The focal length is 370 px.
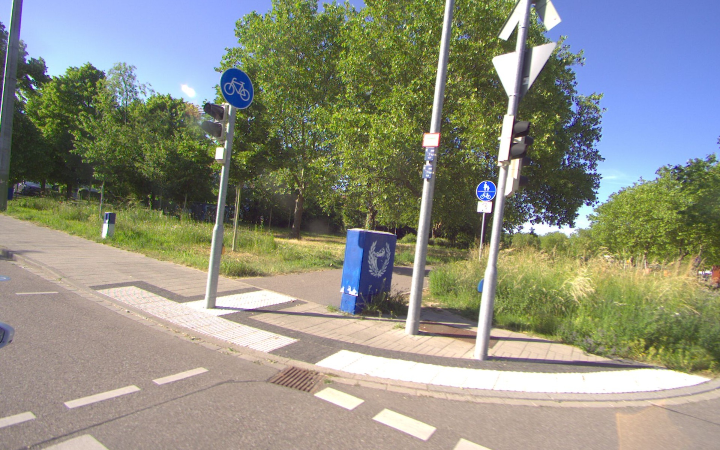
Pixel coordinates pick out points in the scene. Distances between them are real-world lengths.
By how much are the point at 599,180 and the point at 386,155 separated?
16979 mm

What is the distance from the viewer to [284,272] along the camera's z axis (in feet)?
31.6

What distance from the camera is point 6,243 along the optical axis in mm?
9722

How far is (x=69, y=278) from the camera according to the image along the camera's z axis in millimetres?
6865

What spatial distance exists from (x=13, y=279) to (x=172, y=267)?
2875 mm

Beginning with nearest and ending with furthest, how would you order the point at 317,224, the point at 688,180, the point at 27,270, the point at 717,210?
the point at 27,270 < the point at 717,210 < the point at 688,180 < the point at 317,224

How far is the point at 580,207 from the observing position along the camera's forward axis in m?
27.6

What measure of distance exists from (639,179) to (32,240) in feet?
228

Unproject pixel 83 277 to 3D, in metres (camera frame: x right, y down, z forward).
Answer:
(-5.26, 0.77, 7.01)

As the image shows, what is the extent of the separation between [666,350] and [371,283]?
4.68 metres

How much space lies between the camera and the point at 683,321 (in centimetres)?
642

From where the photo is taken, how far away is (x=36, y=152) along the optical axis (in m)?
23.2

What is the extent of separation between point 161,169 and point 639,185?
56.0 metres

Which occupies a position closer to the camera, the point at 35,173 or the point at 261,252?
the point at 261,252

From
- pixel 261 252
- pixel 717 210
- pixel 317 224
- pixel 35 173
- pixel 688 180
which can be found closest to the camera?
pixel 261 252

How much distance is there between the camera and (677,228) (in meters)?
39.6

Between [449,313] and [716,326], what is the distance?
4.20 meters

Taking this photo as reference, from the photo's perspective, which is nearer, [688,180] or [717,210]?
[717,210]

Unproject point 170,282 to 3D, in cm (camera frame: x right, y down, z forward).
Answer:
(-380, 92, 735)

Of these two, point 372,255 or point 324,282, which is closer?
point 372,255

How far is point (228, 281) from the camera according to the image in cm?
796

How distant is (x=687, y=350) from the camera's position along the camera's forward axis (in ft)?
18.6

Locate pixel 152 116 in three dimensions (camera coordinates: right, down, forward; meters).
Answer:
(-21.19, -11.59, 37.53)
